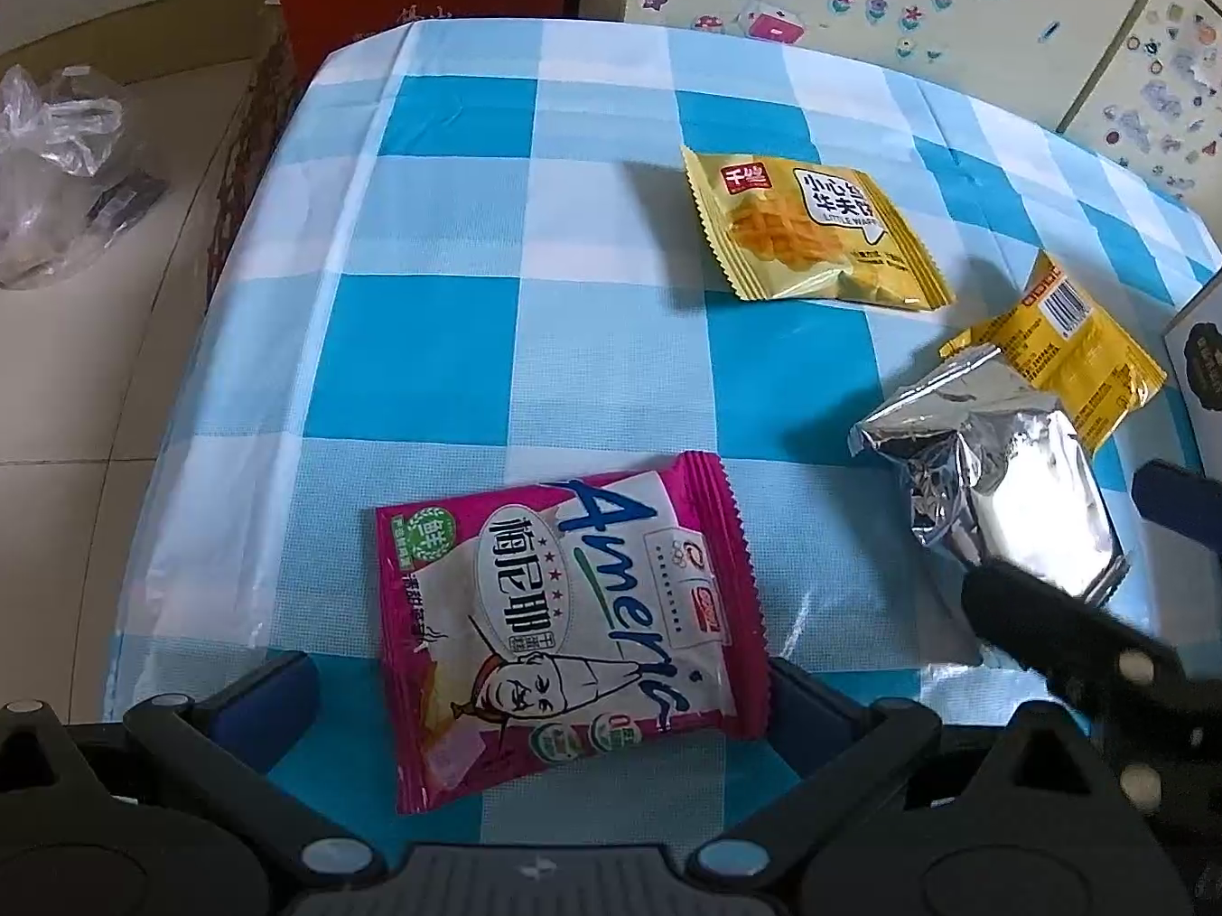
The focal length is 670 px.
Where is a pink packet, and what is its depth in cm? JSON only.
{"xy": [571, 636], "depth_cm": 13.8}
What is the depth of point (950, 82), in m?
0.246
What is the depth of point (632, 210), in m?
0.200
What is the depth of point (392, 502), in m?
0.163
